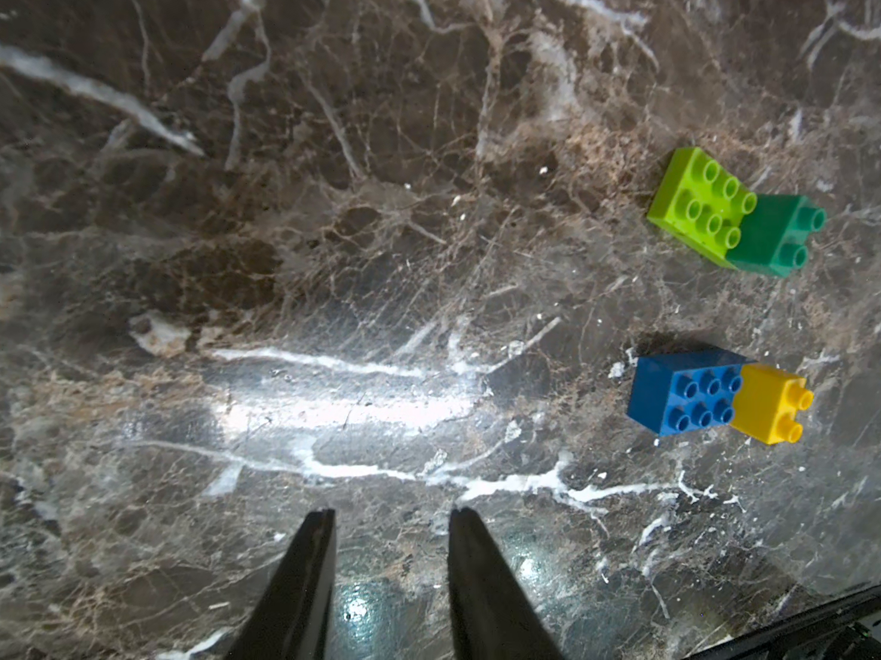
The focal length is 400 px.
**Question:** Suppose you trimmed away the right half of the picture. Would most of the dark-green brick @ [773, 235] remain?
**Answer:** no

**Question:** Is the left half of the image free of the lime brick @ [701, 203]?
**Answer:** yes

**Question:** In a y-up frame laid over the photo, is the y component of the offset vector from the yellow brick @ [768, 402] toward the lime brick @ [701, 203] negative or positive?
**Answer:** positive

